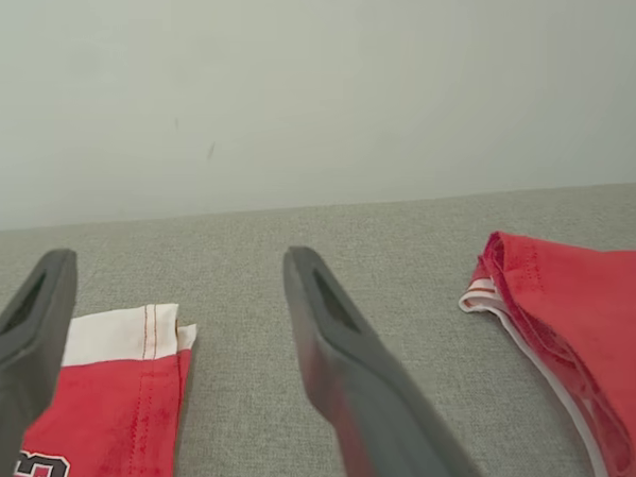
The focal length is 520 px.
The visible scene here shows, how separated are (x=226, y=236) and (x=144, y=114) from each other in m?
0.208

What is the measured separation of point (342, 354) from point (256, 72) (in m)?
0.447

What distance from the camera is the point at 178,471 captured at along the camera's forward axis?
21.4 centimetres

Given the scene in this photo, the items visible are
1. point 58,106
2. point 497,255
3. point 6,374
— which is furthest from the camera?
point 58,106

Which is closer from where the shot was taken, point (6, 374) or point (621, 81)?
point (6, 374)

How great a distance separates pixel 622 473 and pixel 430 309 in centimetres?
12.0

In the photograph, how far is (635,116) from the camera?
0.536 meters

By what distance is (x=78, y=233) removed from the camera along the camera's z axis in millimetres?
397

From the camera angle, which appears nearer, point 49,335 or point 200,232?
point 49,335

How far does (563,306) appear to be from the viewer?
0.842 feet

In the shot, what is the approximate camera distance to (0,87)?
18.69 inches

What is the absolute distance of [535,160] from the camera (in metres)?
0.556

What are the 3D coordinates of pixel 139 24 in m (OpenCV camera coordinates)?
(-0.164, -0.200, 0.456)

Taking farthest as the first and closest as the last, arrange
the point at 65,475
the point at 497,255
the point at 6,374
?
the point at 497,255 > the point at 65,475 > the point at 6,374

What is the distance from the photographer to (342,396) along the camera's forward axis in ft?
0.264

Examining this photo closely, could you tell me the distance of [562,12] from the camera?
0.483 metres

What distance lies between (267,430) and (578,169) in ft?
1.480

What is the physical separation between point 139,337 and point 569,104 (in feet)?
1.490

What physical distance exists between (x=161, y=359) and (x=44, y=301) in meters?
0.164

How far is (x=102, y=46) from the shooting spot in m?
0.463

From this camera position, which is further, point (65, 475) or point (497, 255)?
point (497, 255)

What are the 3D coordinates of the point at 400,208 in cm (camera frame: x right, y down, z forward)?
(5.9, -2.2, 40.9)

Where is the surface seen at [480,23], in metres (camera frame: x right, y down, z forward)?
(0.138, -0.187, 0.483)
